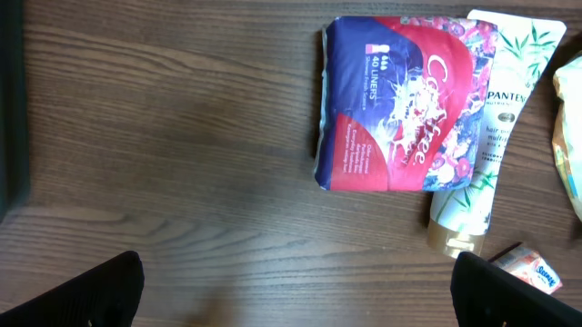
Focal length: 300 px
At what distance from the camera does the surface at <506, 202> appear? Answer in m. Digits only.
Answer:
0.306
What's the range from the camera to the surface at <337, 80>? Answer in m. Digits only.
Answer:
0.216
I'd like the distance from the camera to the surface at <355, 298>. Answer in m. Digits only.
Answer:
0.328
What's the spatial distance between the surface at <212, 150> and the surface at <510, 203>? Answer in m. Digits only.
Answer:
0.310
